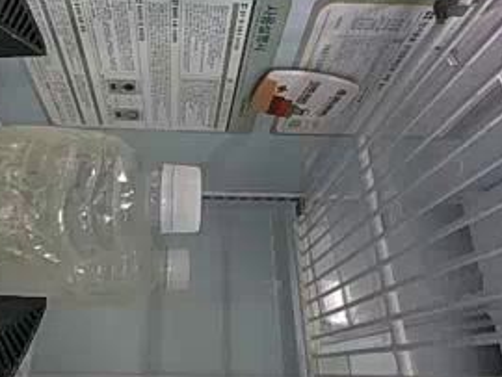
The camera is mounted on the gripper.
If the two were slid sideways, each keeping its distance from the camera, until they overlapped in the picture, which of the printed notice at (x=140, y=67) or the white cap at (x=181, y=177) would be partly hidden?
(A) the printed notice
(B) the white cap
A
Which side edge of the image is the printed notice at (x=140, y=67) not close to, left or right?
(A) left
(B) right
B
